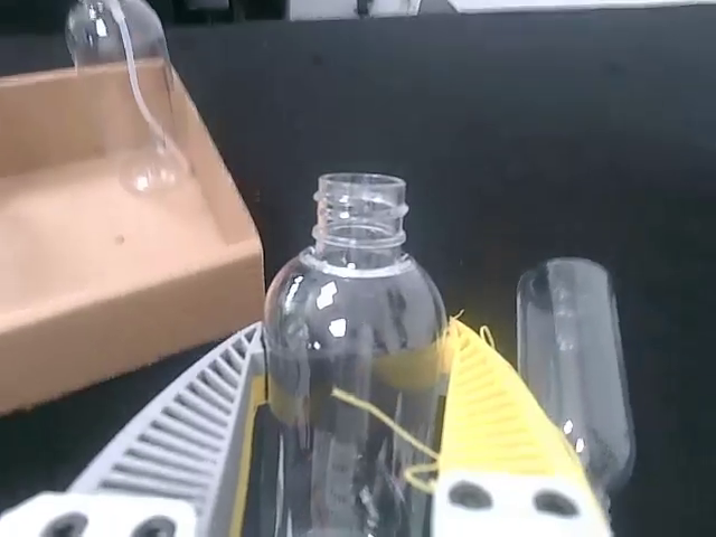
camera range to point [26, 483]: 23.9 cm
camera range to point [116, 480]: 8.0 cm
camera range to point [357, 460]: 11.4 cm
